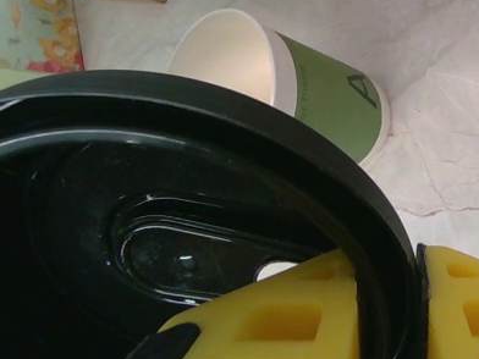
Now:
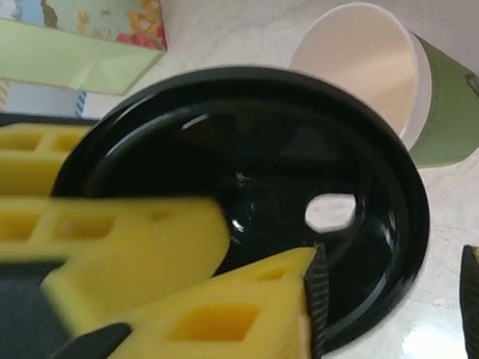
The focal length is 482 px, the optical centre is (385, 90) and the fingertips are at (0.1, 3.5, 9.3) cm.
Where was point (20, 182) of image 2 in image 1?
out of view
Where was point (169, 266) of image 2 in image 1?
out of view
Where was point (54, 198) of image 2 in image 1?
out of view
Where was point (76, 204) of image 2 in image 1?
out of view
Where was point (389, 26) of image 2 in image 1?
[250, 29]
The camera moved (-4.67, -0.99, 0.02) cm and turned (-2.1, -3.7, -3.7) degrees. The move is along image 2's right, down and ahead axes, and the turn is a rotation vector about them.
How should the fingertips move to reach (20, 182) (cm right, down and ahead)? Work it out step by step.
Match in image 1: out of view, so can't triangulate
Estimated depth: about 11.2 cm
Right of the camera = (x - centre x) * depth / focal length = (20 - 385) * 11.2 / 482 = -8.5 cm
Down from the camera = (y - centre y) * depth / focal length = (182 - 90) * 11.2 / 482 = 2.1 cm
From the fingertips = (right, down, depth) - fingertips = (-8.5, 2.1, 11.2) - (0.1, 3.5, 9.3) = (-8.6, -1.4, 1.9) cm
Is that point where the fingertips would close? no
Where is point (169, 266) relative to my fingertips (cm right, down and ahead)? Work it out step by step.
Match in image 1: out of view, so can't triangulate
Estimated depth: about 10.5 cm
Right of the camera = (x - centre x) * depth / focal length = (169 - 385) * 10.5 / 482 = -4.7 cm
Down from the camera = (y - centre y) * depth / focal length = (266 - 90) * 10.5 / 482 = 3.8 cm
From the fingertips = (right, down, depth) - fingertips = (-4.7, 3.8, 10.5) - (0.1, 3.5, 9.3) = (-4.8, 0.3, 1.2) cm
Is that point where the fingertips would close? maybe
